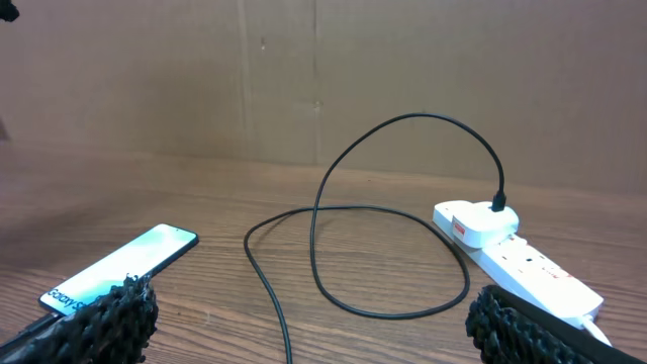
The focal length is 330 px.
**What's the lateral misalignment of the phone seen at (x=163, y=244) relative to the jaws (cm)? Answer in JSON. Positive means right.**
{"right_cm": -20}

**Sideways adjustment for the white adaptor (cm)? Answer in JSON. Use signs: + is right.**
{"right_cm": 17}

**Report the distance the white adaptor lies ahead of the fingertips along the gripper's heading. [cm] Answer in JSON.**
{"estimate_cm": 24}

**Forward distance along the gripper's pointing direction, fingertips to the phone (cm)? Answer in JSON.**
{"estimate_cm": 27}

